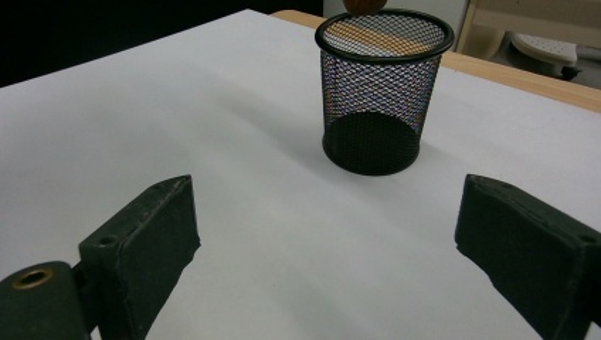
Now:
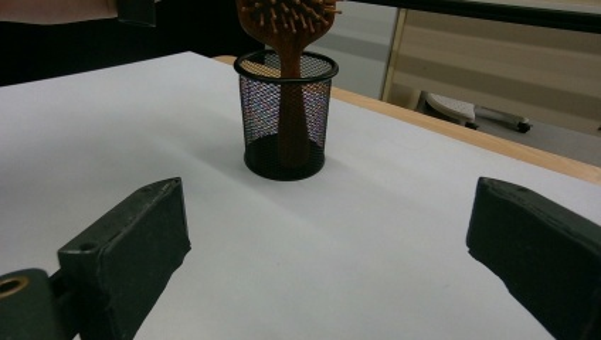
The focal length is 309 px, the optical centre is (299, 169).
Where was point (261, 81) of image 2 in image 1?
[351, 60]
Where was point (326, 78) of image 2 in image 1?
[435, 54]
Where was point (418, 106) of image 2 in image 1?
[500, 51]
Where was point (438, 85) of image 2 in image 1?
[535, 24]
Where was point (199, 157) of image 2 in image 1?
[270, 144]
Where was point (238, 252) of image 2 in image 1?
[327, 272]
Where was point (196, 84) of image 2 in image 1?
[259, 49]
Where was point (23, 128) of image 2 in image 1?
[96, 112]
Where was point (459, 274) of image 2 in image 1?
out of view
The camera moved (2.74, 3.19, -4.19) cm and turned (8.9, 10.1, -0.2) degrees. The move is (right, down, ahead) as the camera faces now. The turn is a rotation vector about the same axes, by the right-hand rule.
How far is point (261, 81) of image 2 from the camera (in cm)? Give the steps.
Match in image 1: (351, 60)
Lens distortion: small
Without the rotation = (351, 60) rotated by (-8.9, -10.1, 0.2) degrees = (295, 113)
Parallax in x = 295 − 261 = 34 px
Pixels from centre = 295 − 299 = -4 px
Depth = (focal length × move right − pixels from centre × move ahead) ÷ parallax = (309 × 2.74 − (-4) × (-4.19)) ÷ 34 = (846.66 − 16.76) ÷ 34 = 829.9 ÷ 34 = 24.4 cm
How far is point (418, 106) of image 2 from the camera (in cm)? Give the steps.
Match in image 1: (500, 51)
Lens distortion: small
Without the rotation = (500, 51) rotated by (-8.9, -10.1, 0.2) degrees = (424, 112)
Parallax in x = 424 − 418 = 6 px, too small to triangulate
Depth by eye ≈ 201.2 cm
